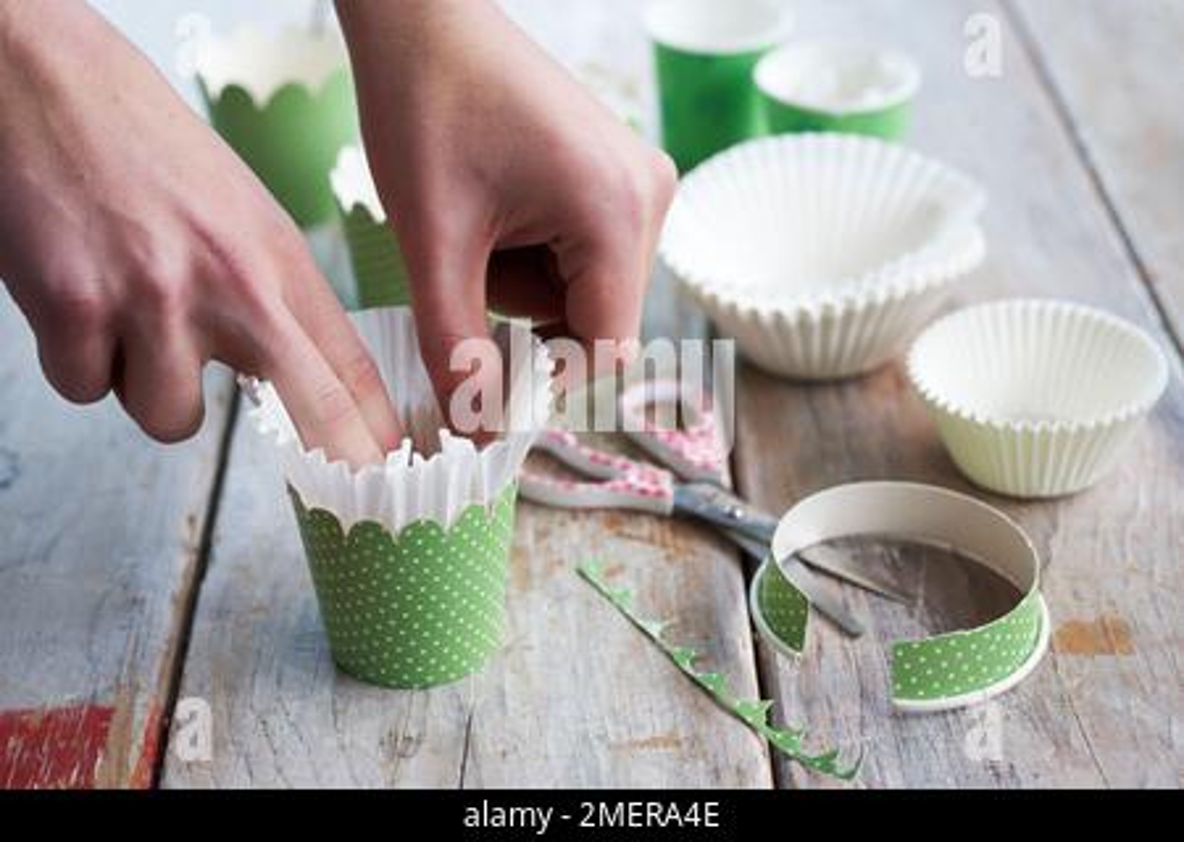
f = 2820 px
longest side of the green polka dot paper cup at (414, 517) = 8.9 centimetres.
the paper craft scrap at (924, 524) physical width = 7.3 centimetres.
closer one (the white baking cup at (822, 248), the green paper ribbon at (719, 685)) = The green paper ribbon.
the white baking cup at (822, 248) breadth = 9.4 centimetres.
